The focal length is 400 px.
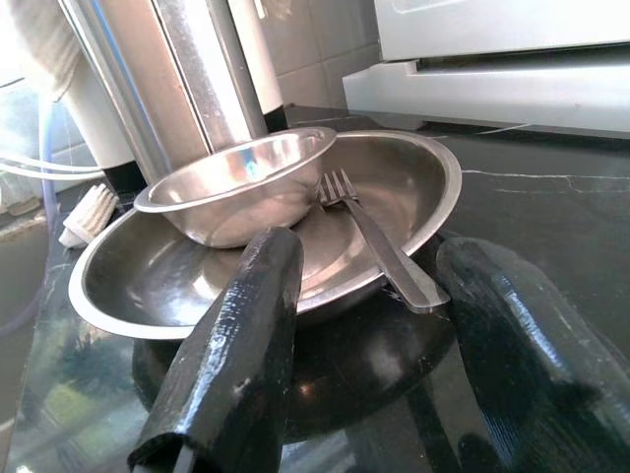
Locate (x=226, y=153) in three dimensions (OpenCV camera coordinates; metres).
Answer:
(-0.062, -0.053, 0.286)

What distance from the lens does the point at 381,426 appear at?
12.0cm

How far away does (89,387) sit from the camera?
0.549 feet

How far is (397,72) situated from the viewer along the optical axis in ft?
1.54

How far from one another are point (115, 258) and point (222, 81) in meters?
0.15

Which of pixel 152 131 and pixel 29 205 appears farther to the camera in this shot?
pixel 29 205

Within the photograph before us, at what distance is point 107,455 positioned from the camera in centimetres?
13.4

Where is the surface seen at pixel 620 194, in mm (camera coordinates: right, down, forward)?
(155, -16, 196)

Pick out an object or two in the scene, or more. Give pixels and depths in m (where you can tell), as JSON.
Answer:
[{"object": "steel fork", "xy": [370, 236]}, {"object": "smaller steel bowl", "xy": [240, 182]}, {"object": "wide shallow steel pan", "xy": [413, 182], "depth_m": 0.219}]

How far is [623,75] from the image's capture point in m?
0.28

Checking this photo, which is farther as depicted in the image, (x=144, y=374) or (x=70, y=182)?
(x=70, y=182)

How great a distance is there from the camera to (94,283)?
18.6cm

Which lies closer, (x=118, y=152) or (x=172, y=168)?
(x=172, y=168)

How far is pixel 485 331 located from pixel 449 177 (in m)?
0.12

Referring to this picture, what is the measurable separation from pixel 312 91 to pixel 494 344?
0.62 m

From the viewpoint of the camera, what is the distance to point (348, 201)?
22.2cm

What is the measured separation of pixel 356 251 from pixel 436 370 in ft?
0.26

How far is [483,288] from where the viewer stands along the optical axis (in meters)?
0.07
